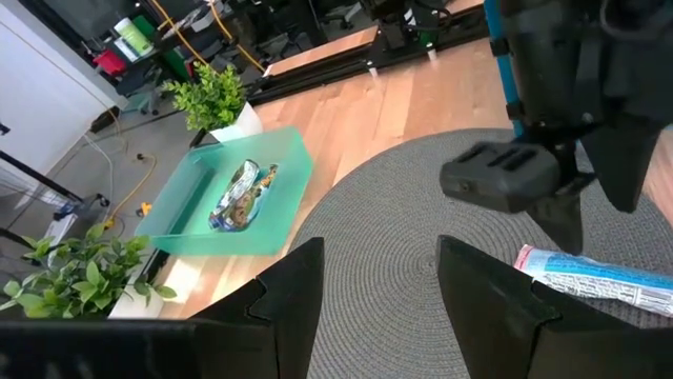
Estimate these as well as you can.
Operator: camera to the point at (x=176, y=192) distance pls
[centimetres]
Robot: around 59.7 cm
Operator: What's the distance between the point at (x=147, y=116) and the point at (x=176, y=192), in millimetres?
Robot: around 4304 mm
